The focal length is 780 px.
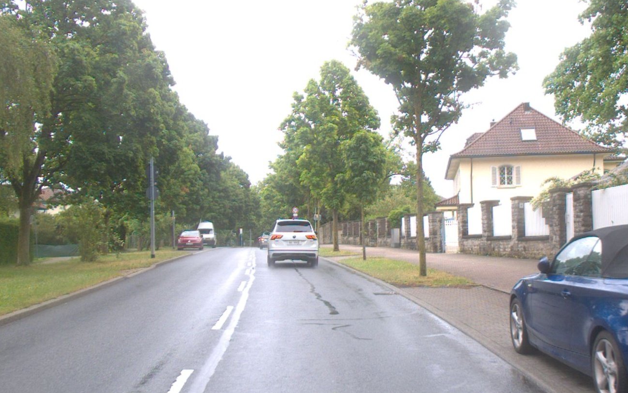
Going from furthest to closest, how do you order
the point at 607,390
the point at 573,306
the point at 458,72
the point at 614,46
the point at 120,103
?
1. the point at 120,103
2. the point at 614,46
3. the point at 458,72
4. the point at 573,306
5. the point at 607,390

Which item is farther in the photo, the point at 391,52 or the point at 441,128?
the point at 441,128

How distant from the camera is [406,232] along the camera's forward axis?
149ft

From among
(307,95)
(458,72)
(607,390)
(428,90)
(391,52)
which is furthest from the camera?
(307,95)

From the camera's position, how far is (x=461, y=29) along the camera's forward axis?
17.9m

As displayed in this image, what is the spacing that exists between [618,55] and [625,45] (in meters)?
0.67

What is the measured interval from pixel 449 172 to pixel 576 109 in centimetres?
4637

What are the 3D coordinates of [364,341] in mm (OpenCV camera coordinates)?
(649, 1765, 9962)

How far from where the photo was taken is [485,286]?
17096mm

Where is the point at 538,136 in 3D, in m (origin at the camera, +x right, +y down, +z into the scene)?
(17.27, -4.36, 59.75)

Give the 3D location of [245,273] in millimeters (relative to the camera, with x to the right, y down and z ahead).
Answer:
(-2022, 2147, 23186)

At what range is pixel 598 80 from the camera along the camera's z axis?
22677 millimetres

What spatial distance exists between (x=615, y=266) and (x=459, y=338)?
388 centimetres

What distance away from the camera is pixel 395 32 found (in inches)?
776

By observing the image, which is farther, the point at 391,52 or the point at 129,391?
the point at 391,52

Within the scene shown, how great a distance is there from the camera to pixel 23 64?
1808cm

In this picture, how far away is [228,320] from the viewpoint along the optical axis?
12212mm

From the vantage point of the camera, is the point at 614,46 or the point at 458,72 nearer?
the point at 458,72

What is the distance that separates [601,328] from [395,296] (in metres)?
9.63

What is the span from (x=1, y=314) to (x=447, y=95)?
1203 centimetres

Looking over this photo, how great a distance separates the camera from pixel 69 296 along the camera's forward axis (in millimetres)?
15089

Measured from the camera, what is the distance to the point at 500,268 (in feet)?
69.1

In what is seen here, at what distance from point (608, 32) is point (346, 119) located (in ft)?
62.1
